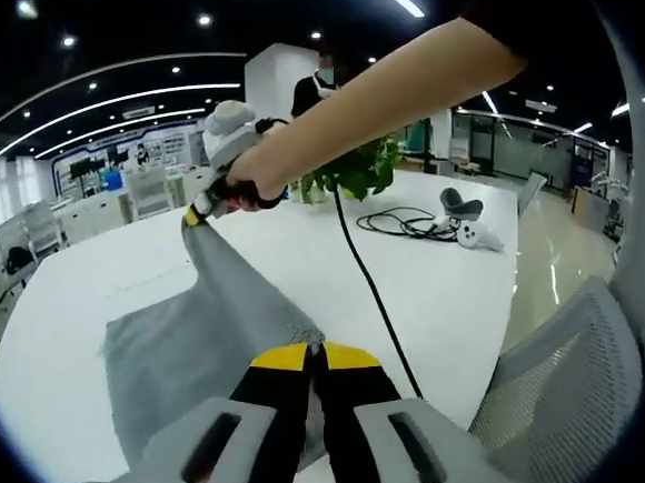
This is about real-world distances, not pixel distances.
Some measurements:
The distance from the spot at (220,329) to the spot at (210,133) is 271 mm.
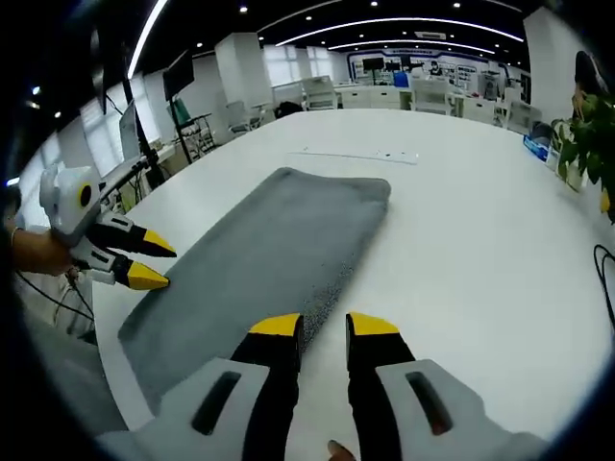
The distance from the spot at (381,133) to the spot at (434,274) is 455 mm.
